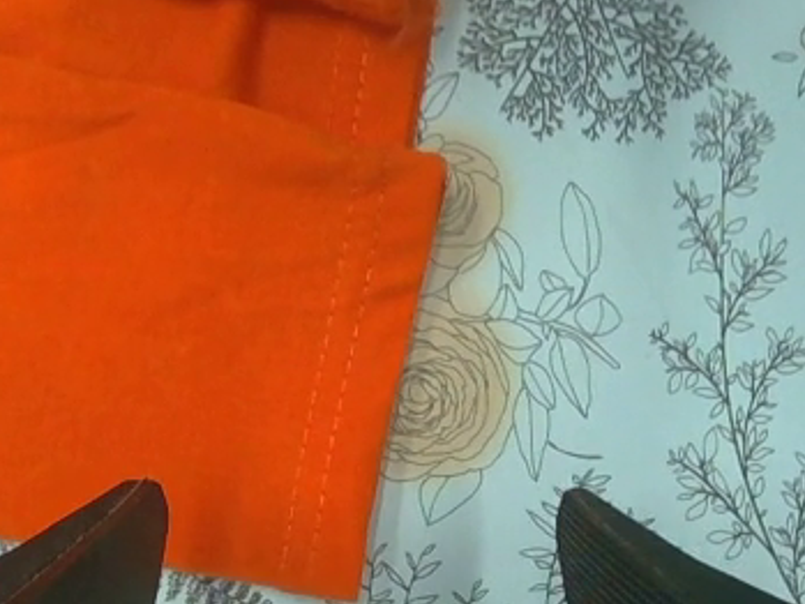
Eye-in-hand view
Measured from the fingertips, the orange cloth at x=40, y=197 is 99 millimetres away.
